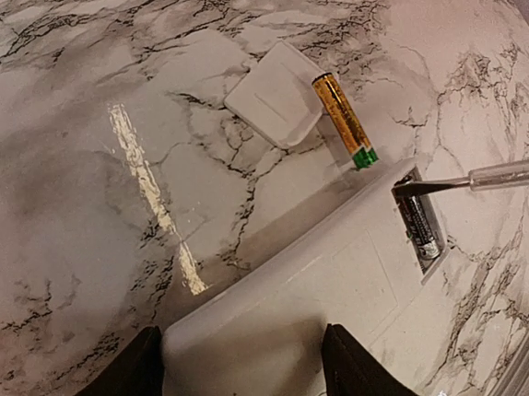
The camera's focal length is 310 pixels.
> whats the distance to the gold-orange battery near [344, 120] from the gripper fingers
Use meters. Digits only.
0.095
> How far do the fingertips need to slide left or right to match up with the dark battery near [420, 228] (meters)? Digits only. Count right as positive.
0.079
> How far ahead of your fingertips is the dark battery near [420, 228], counting only the way the gripper faces (meters)? Digits only.
0.039
